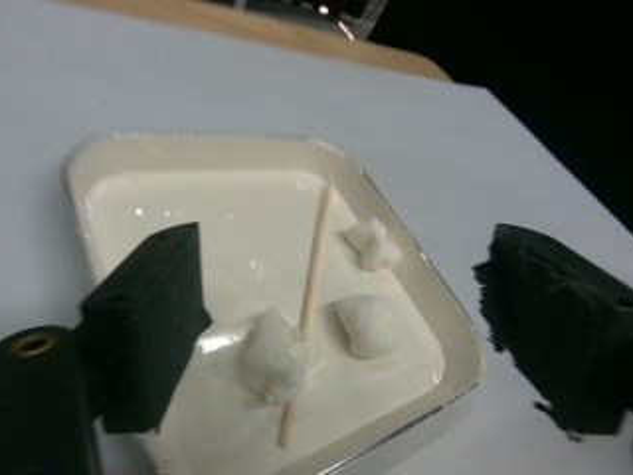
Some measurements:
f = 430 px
The dish at (131, 157) sits 18 cm from the camera.
Of pixel (509, 155) and the thin wooden skewer at (309, 297), the one in front from the camera's view is the thin wooden skewer at (309, 297).
Out of pixel (44, 236) and pixel (270, 99), the one further from the camera is pixel (270, 99).
The Euclidean distance from pixel (353, 420) to the dish at (131, 157) measures 14 cm.
In this image, the depth of pixel (337, 280) is roughly 20 cm.
Between pixel (440, 28) and pixel (353, 420), the one that lies farther from the camera is pixel (440, 28).
